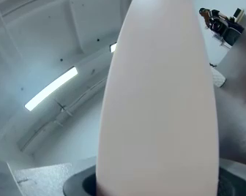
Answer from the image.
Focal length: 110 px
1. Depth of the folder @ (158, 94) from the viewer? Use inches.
~2.2in
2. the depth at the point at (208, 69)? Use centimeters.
~4.9cm
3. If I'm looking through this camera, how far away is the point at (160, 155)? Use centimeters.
~4.9cm
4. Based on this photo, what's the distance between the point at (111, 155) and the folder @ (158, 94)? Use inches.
~1.6in
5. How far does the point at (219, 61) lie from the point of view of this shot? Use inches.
~102.4in
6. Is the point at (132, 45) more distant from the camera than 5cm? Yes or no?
yes
